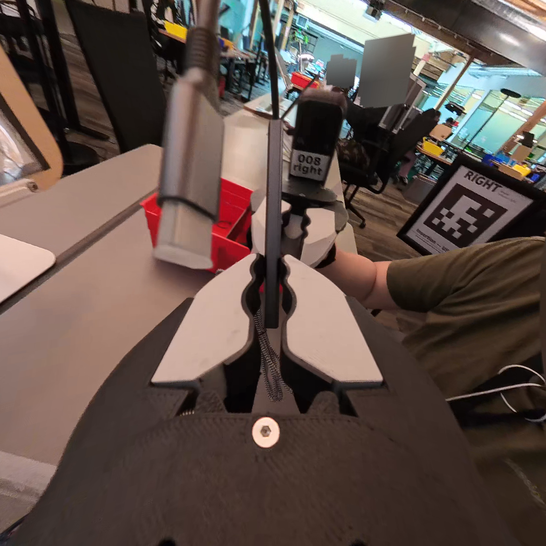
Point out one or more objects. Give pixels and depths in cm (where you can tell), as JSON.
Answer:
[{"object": "counter", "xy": [97, 298], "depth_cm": 35.2}, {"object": "bin", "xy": [233, 236]}]

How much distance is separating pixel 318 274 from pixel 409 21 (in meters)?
7.351

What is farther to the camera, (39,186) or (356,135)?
(356,135)

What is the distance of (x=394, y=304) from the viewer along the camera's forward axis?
45.3 cm

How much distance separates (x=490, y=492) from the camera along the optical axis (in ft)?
0.782

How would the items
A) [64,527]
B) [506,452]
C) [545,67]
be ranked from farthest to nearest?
1. [545,67]
2. [506,452]
3. [64,527]

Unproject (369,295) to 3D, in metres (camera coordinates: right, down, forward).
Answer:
(0.198, 0.045, 0.471)

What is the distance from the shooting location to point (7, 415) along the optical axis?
0.237 metres

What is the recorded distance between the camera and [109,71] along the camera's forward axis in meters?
0.729

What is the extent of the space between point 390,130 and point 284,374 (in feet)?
6.722

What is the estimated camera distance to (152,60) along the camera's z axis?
948mm

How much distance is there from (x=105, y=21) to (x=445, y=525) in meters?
1.178

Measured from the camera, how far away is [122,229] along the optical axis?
46.6 centimetres

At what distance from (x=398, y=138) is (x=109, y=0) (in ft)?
14.140

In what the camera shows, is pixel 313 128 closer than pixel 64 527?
No

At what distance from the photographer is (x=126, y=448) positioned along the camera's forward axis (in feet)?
0.156

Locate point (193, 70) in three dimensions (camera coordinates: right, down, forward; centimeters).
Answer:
(-3.7, -9.3, 10.6)

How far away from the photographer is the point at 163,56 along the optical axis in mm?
3502
